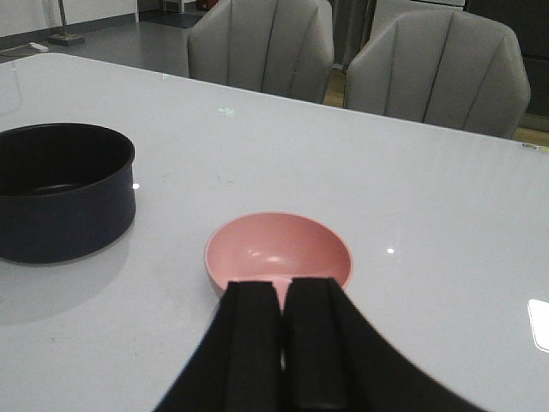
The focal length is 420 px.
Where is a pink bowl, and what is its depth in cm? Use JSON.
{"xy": [269, 246], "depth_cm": 45.4}
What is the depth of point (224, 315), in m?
0.095
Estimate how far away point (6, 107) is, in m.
0.762
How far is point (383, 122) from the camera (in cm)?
85.0
